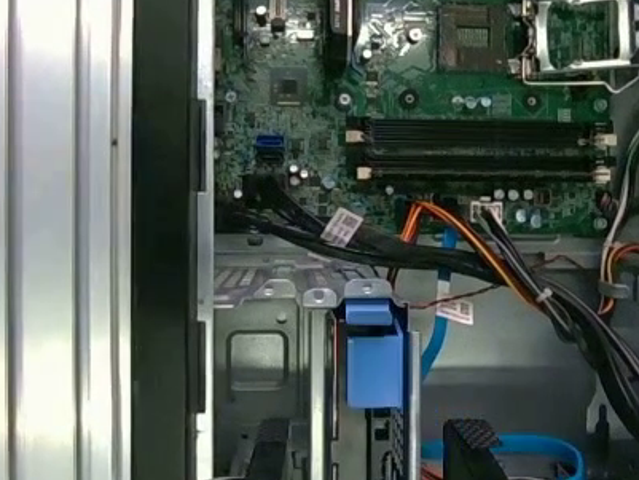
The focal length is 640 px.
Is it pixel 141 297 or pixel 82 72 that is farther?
pixel 82 72

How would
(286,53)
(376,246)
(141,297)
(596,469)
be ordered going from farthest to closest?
(596,469) → (286,53) → (376,246) → (141,297)

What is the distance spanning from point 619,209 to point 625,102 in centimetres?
6.9

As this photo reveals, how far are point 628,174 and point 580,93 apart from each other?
0.057 meters

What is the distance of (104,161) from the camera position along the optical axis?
0.381 m

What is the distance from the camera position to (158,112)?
21.0 centimetres

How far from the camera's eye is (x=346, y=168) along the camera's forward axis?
1.212ft

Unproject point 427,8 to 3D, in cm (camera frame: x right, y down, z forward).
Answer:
(6.5, -13.8, 36.9)

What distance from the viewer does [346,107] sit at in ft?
1.210

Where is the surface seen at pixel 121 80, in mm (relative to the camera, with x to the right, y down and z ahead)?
(-120, -97, 380)

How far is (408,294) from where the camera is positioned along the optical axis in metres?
0.332

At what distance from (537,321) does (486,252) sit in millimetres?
103

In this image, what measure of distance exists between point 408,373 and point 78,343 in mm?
227

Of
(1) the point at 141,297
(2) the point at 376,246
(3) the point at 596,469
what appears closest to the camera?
(1) the point at 141,297

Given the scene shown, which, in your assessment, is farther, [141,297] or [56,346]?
[56,346]

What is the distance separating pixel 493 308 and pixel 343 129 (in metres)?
0.147

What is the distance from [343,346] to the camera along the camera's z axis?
23.8 cm

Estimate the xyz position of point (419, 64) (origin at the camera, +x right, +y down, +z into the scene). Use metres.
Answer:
(0.060, -0.104, 0.370)

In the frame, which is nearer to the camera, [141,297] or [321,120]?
[141,297]

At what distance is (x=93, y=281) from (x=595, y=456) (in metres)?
0.329

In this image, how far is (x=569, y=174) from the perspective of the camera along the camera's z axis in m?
0.371

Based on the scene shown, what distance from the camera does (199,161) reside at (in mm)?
218

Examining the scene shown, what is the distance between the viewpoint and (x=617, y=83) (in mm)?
377
